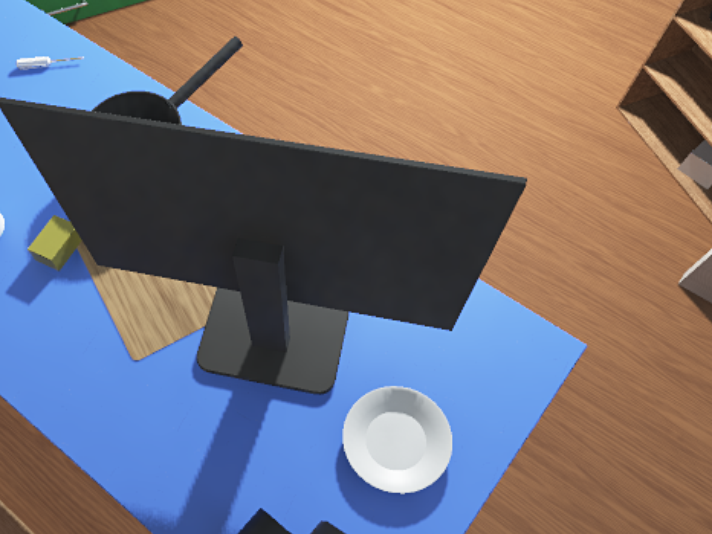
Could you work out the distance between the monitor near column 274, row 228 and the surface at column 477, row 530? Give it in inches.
42.9 inches.
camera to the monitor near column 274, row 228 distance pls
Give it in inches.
27.2 inches.
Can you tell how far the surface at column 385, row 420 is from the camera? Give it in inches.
35.5 inches.
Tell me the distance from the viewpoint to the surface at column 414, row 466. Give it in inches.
34.2 inches.
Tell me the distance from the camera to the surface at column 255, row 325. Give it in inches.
34.1 inches.
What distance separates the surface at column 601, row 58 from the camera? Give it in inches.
89.4 inches.
